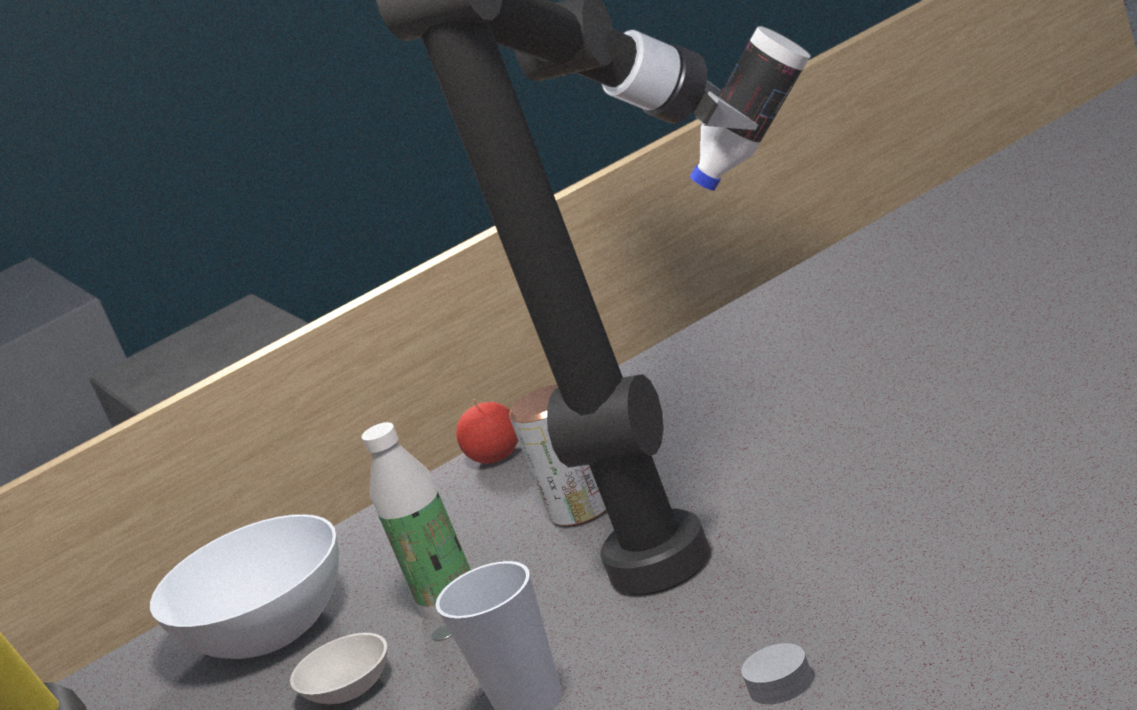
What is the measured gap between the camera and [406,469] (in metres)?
2.065

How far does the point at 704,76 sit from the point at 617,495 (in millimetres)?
530

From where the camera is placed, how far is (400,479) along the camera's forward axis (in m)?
2.062

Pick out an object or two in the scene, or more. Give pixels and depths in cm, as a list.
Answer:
- coin (441, 634): 208.1 cm
- bottle (751, 98): 236.8 cm

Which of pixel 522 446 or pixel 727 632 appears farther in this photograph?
pixel 522 446

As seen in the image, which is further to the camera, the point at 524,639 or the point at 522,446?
the point at 522,446

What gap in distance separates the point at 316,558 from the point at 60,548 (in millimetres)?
417

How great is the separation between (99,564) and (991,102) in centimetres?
127.2

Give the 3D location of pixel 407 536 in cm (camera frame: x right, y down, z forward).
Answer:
(-14.5, 16.3, 207.7)

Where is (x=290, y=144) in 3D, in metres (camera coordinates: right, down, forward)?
(-0.634, -0.480, 5.269)

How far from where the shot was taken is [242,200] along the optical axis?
5256mm

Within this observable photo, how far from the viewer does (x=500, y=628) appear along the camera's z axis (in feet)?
6.082

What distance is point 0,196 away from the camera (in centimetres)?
503.9

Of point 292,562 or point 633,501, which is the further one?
point 292,562

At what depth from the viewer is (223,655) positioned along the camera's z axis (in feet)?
7.019

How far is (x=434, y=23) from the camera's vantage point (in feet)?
6.004

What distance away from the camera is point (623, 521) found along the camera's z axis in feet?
6.599

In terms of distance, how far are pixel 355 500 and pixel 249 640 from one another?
1.853 feet
